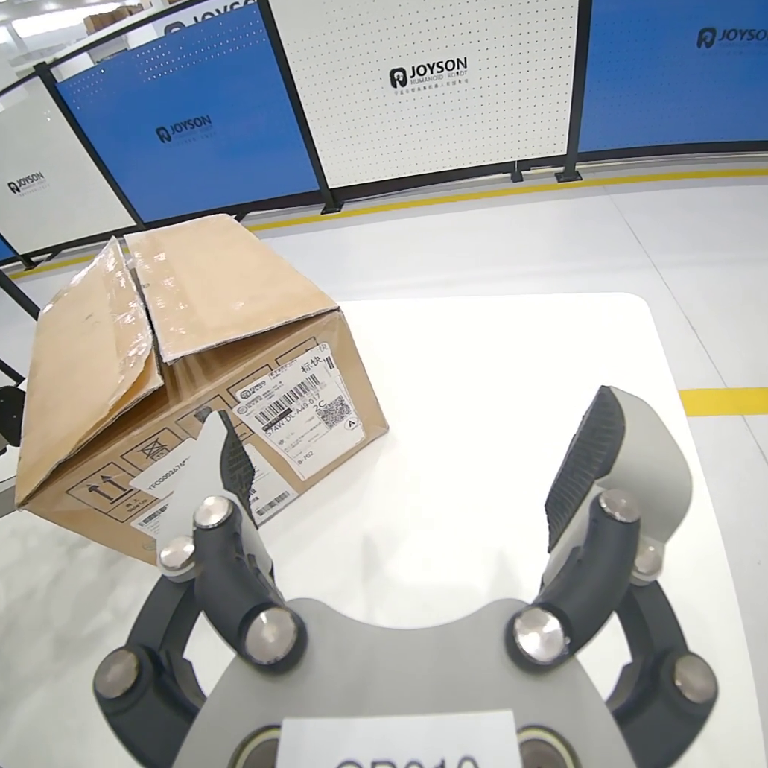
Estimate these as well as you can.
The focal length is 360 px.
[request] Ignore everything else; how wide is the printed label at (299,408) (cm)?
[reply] 7.6 centimeters
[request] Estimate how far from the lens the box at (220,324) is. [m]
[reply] 0.256 meters
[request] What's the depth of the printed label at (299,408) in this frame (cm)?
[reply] 29.3 centimeters
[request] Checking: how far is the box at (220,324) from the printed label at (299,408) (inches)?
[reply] 3.4 inches
